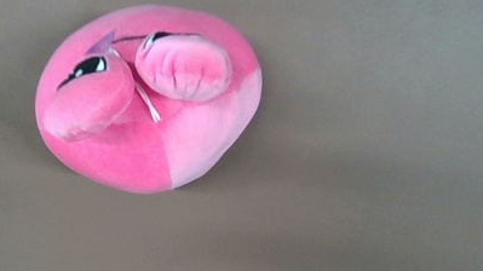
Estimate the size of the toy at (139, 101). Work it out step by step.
Physical size ~ 15.8 cm
Edge pixels: (80, 173), (212, 15)
Apparent size = sqrt((212 - 80)**2 + (173 - 15)**2) = 206 px
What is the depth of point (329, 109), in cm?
45.9
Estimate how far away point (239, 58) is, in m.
0.351
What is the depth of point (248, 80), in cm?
35.6
